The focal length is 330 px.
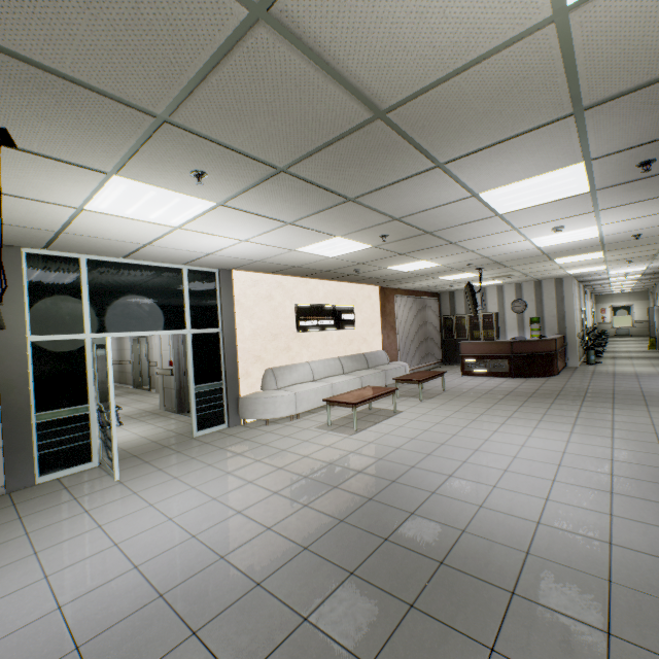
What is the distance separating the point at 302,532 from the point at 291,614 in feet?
2.90

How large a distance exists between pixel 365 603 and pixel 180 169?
357 centimetres

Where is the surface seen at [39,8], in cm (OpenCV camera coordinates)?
(-122, -135, 138)

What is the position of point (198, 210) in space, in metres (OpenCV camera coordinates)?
(-1.46, -1.32, 3.66)

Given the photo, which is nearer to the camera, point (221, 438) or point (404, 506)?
point (404, 506)

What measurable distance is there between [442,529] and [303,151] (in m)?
3.47

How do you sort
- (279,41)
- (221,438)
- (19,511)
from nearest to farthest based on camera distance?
(279,41), (19,511), (221,438)

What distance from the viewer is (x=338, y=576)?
251cm

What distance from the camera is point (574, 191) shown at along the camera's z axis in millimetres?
3785

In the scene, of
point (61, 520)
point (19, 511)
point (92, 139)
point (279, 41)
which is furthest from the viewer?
point (19, 511)

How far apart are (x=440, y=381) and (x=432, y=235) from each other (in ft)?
21.4

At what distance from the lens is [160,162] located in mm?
2623

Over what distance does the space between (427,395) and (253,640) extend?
7282 millimetres

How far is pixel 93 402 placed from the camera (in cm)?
511

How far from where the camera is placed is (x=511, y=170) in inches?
124

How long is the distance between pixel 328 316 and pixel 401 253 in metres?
3.19

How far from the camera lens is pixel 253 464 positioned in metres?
4.77

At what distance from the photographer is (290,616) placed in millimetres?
2178

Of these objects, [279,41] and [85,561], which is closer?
[279,41]

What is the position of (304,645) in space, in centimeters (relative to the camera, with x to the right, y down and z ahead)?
(-15, 189, 197)

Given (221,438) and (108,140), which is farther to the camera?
(221,438)

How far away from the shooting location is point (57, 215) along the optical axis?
355 cm

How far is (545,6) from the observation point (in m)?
1.52
